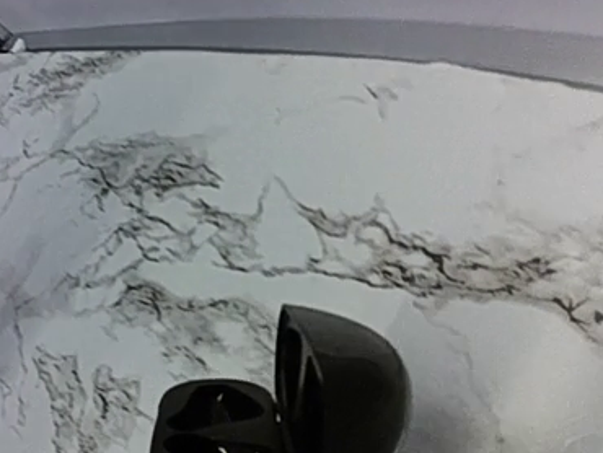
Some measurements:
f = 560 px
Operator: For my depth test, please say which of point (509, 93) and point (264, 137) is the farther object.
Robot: point (264, 137)
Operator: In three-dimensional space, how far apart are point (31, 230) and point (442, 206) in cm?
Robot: 19.9
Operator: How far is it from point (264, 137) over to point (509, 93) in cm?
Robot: 9.1
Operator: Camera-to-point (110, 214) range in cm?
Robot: 22.9
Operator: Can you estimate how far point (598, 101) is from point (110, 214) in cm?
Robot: 19.0
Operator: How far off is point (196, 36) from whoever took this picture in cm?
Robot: 29.7
